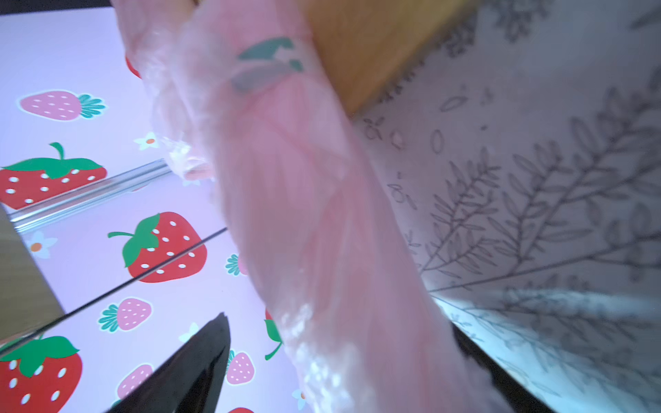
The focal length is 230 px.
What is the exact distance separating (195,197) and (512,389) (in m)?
0.731

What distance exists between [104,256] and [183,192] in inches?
8.57

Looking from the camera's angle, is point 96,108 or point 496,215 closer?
point 496,215

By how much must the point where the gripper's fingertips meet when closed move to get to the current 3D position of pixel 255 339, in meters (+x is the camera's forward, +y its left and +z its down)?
(0.510, 0.184, 0.284)

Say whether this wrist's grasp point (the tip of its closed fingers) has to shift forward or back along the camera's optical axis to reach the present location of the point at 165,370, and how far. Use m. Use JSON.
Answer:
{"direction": "back", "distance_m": 0.028}

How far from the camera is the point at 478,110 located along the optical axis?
0.207ft

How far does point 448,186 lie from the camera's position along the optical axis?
0.081 meters

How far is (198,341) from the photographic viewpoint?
0.254 feet

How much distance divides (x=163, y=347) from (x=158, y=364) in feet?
0.104

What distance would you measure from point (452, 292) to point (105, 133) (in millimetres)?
645

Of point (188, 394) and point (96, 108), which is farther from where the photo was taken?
point (96, 108)

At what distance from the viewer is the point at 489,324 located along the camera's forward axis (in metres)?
0.092

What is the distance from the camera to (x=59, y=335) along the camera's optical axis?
1.595 feet

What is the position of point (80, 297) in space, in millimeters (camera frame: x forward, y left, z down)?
(514, 548, 197)

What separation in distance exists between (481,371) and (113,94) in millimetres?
595

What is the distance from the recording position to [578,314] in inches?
2.59

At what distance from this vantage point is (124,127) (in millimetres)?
482

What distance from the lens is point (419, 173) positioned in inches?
3.44

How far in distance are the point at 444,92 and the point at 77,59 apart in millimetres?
516

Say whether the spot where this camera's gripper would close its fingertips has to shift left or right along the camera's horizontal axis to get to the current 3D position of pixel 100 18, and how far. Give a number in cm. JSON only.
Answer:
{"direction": "left", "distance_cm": 30.9}

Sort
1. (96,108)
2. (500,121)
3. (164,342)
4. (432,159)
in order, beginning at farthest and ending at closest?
1. (164,342)
2. (96,108)
3. (432,159)
4. (500,121)

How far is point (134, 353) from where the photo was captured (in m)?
0.518

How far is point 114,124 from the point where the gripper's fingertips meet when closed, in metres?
0.598

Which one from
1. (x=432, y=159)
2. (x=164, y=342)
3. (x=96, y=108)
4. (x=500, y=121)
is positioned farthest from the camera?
(x=164, y=342)

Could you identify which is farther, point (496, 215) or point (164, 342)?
point (164, 342)

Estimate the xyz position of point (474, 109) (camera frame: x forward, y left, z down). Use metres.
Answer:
(0.064, -0.041, -0.024)

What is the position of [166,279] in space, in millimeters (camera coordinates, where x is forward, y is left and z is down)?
(577, 399, 180)
